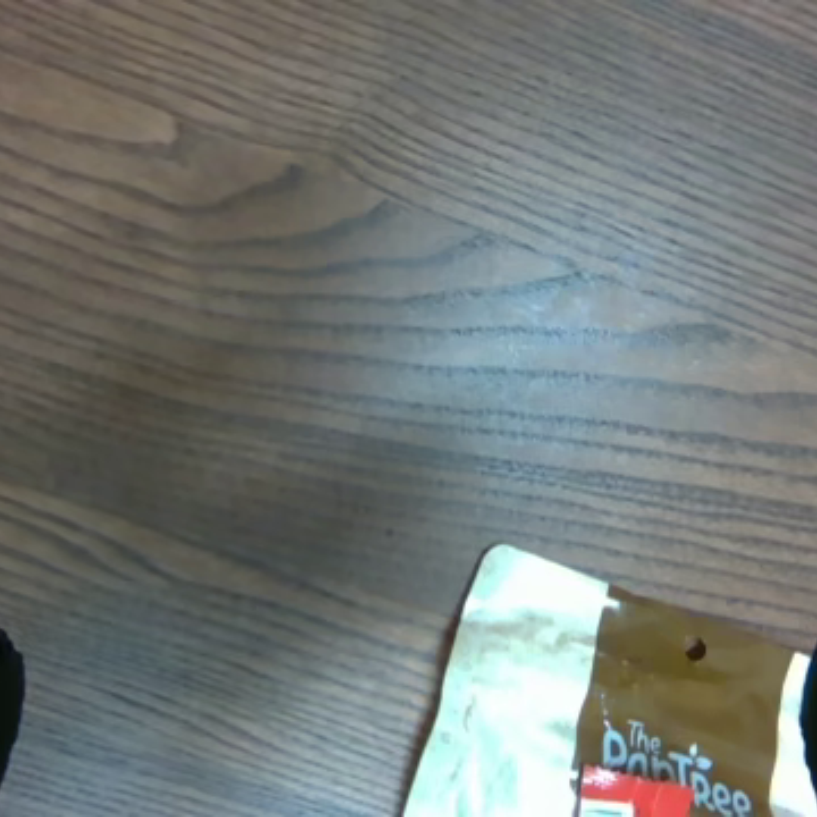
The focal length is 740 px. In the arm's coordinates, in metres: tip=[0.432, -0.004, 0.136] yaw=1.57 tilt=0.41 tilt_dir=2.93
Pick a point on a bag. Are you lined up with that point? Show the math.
Bag: pixel (650, 704)
Spot straight below the gripper: (358, 489)
Offset right in the picture ≈ 0.093 m
Offset up in the picture ≈ -0.068 m
Picture right, in the arm's axes = (cos(yaw), sin(yaw)) = (cos(1.57), sin(1.57)) = (0.001, 1.000)
Picture up, in the arm's axes = (-sin(yaw), cos(yaw)) = (-1.000, 0.001)
Move = offset right × picture right + offset up × picture up = 0.093 × (0.001, 1.000) + (-0.068) × (-1.000, 0.001) = (0.068, 0.093) m
New position = tip + move = (0.432, -0.004) + (0.068, 0.093) = (0.500, 0.089) m
Distance to move = √(0.068² + 0.093²) = 0.115 m
Lined up (within 0.02 m)? 0.115 ≥ 0.02, so no
